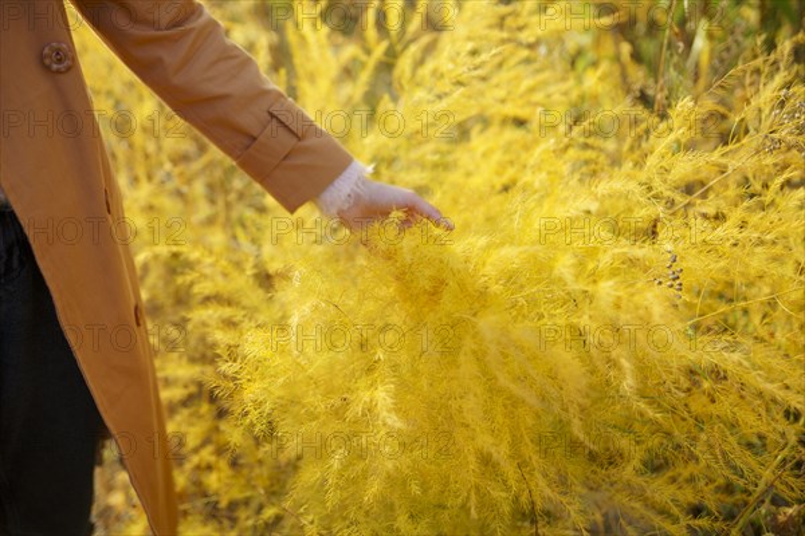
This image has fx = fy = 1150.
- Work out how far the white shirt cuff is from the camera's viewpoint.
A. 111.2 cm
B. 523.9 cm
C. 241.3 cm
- A
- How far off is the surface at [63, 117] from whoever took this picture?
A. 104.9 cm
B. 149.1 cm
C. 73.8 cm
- A
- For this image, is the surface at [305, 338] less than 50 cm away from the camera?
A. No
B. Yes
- A
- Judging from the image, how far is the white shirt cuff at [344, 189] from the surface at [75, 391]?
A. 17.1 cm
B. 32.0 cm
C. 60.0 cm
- B
